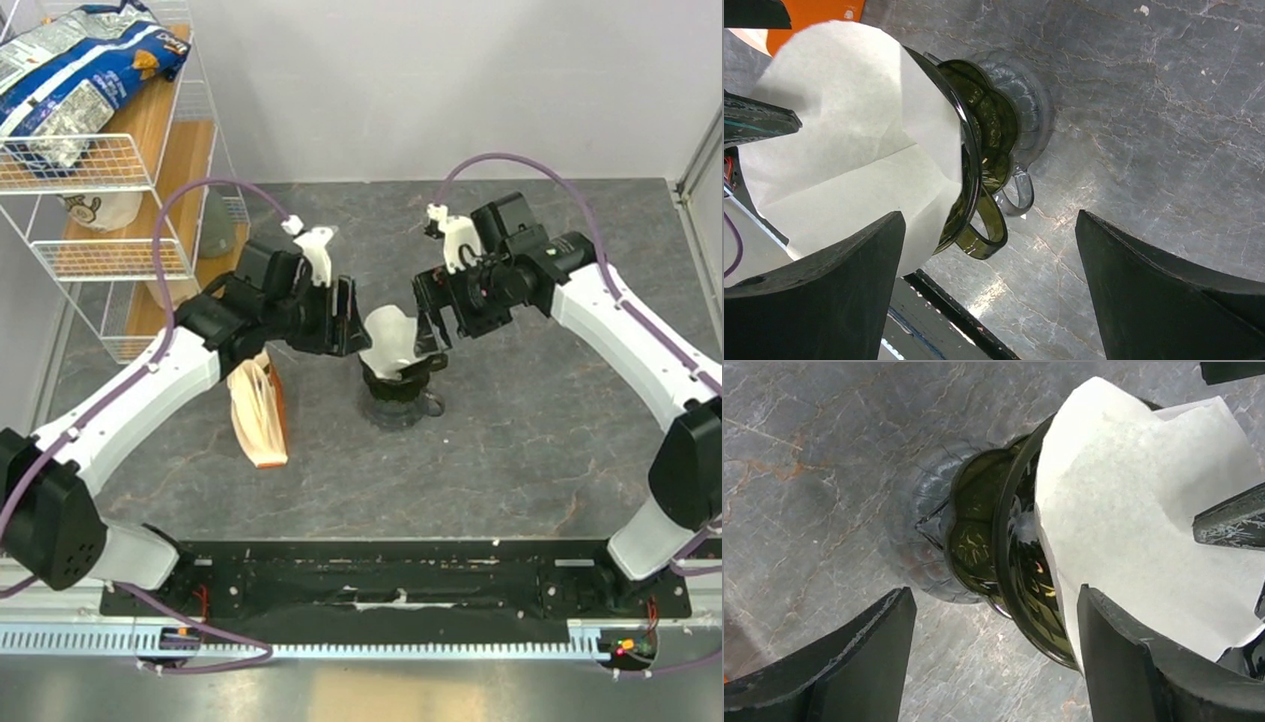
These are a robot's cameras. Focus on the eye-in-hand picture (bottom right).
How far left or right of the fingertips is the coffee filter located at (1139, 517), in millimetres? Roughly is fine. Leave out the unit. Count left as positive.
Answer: -48
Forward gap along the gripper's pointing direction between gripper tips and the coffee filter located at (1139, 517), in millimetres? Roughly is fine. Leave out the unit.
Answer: 24
